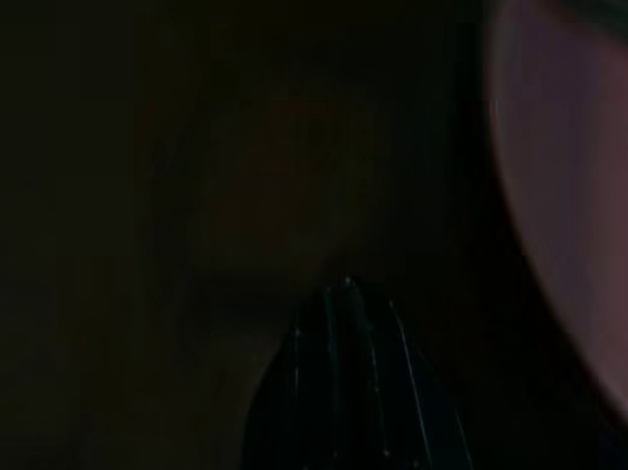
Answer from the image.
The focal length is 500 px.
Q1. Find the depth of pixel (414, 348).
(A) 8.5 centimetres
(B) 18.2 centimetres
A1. A

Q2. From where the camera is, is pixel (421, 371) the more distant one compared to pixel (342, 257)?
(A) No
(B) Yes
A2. A

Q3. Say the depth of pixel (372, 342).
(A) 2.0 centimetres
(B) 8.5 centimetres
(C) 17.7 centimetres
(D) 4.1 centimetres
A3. B

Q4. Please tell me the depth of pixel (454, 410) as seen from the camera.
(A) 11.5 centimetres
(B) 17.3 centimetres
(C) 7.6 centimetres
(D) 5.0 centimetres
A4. C

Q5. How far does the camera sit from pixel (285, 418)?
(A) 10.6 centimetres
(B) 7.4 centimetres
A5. B

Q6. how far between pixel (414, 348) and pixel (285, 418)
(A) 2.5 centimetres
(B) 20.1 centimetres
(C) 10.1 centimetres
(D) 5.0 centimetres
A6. A

